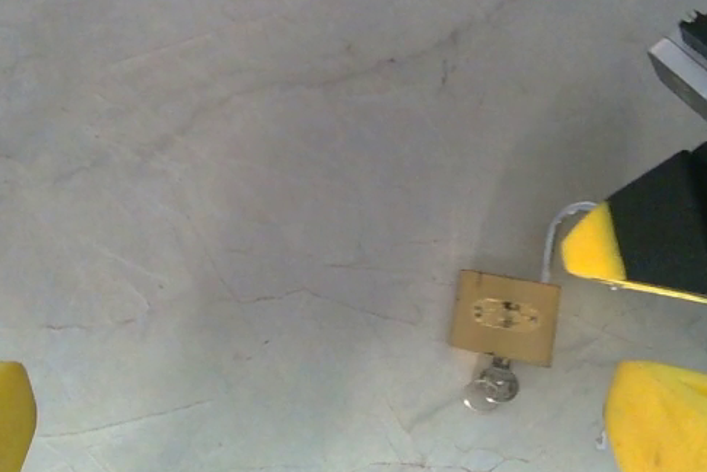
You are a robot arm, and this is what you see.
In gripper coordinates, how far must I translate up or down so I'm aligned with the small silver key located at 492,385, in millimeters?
Down: 146 mm.
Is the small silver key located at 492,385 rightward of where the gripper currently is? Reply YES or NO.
YES.
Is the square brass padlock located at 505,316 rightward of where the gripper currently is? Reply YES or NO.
YES.
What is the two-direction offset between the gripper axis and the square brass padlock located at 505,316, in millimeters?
Right: 93 mm / down: 111 mm.
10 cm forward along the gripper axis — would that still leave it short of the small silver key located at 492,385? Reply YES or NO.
YES.
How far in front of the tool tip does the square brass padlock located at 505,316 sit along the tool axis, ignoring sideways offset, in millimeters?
153 mm.
